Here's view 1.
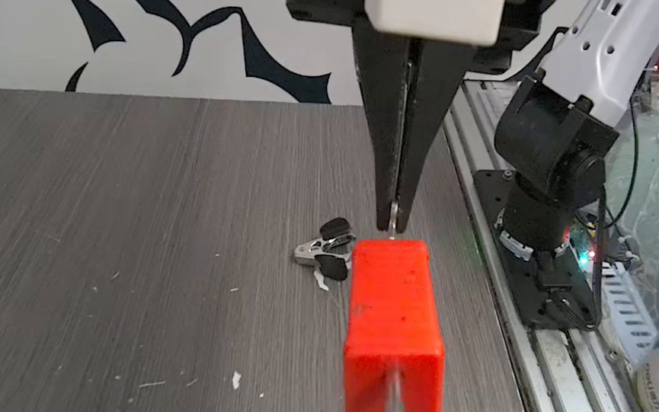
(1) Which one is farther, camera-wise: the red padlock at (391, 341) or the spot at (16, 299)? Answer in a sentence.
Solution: Comparing how far the red padlock at (391, 341) and the spot at (16, 299) are from the camera, the farther is the spot at (16, 299).
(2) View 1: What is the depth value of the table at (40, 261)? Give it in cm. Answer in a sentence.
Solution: The table at (40, 261) is at a depth of 46.1 cm.
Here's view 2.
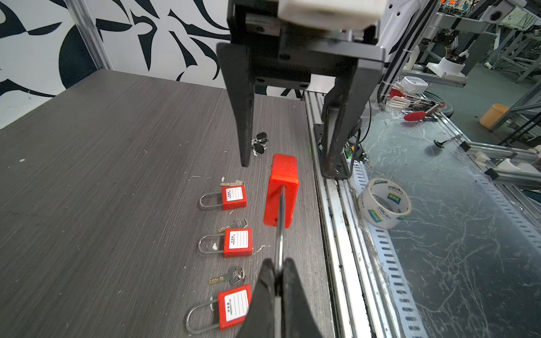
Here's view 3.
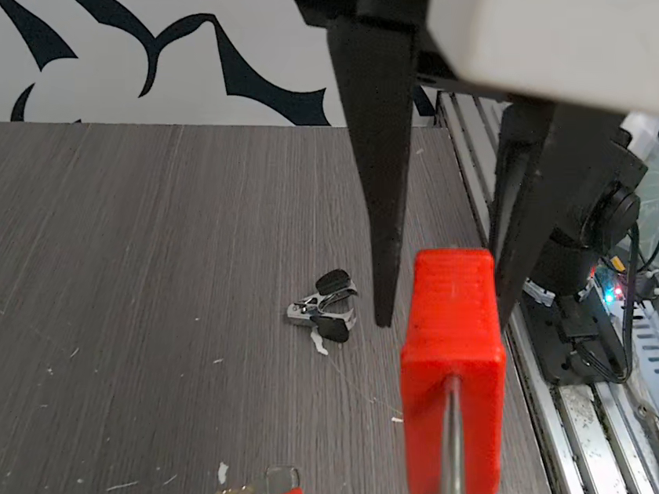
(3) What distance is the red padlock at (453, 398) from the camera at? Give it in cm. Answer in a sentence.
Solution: The distance from the camera to the red padlock at (453, 398) is 9.4 cm.
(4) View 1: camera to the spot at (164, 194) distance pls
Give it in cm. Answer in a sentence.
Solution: The spot at (164, 194) appears at a camera distance of 53.0 cm.
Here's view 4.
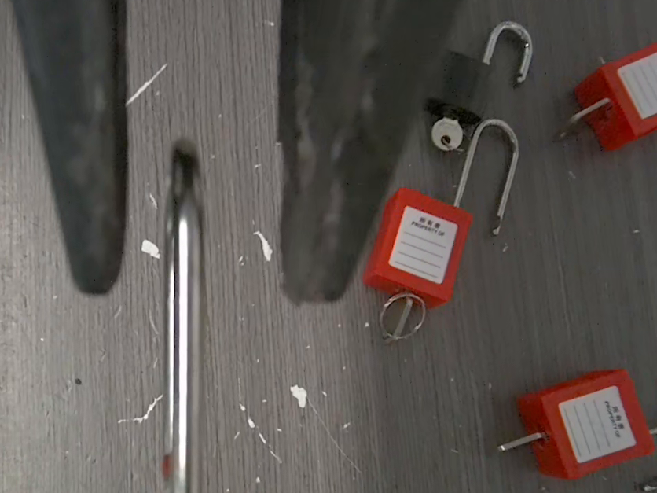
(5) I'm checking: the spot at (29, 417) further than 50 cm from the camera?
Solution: nope
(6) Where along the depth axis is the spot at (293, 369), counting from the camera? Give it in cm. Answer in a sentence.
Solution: The distance between the lens and the spot at (293, 369) is 27.4 cm.
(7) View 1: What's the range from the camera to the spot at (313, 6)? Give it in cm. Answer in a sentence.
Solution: The estimated depth of the spot at (313, 6) from the camera is 18.7 cm.
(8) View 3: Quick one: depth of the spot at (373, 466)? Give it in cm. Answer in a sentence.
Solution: The image puts the spot at (373, 466) at a depth of 34.2 cm.
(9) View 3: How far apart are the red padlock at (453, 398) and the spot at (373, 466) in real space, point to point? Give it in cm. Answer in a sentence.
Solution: The segment joining the red padlock at (453, 398) and the spot at (373, 466) has a length of 27.1 cm.
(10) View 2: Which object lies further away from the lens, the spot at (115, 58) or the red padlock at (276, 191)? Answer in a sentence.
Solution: Of the spot at (115, 58) and the red padlock at (276, 191), the one sitting further away is the spot at (115, 58).
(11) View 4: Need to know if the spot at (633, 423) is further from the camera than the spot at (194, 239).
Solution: yep
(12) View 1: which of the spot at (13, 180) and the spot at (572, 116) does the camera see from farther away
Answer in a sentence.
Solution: Of the spot at (13, 180) and the spot at (572, 116), the more remote from the camera is the spot at (13, 180).
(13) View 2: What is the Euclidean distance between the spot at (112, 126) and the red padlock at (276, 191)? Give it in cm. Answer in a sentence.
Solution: A string stretched from the spot at (112, 126) to the red padlock at (276, 191) would measure 54.7 cm.
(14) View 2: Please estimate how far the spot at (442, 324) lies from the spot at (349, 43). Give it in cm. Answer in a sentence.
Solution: The real-world distance between the spot at (442, 324) and the spot at (349, 43) is approximately 40.3 cm.
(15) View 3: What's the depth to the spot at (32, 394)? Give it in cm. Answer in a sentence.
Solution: The range from the camera to the spot at (32, 394) is 39.8 cm.
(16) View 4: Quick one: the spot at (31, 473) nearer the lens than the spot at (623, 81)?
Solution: yep
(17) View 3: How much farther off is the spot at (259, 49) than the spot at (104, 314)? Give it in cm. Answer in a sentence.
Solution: With the spot at (104, 314) set to zero depth, the spot at (259, 49) sits at 20.0 cm.
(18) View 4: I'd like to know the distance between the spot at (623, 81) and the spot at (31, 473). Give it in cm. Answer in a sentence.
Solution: The distance separating the spot at (623, 81) and the spot at (31, 473) is roughly 35.4 cm.
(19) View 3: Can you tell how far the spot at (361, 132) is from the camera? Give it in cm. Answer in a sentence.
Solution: The camera sees the spot at (361, 132) at a depth of 13.4 cm.
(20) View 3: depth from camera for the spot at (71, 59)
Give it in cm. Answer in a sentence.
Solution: The estimated depth of the spot at (71, 59) from the camera is 65.7 cm.
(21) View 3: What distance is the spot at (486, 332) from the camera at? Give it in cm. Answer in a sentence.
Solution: The distance from the camera to the spot at (486, 332) is 10.0 cm.
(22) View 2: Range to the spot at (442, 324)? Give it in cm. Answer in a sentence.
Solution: The depth at the spot at (442, 324) is 28.9 cm.
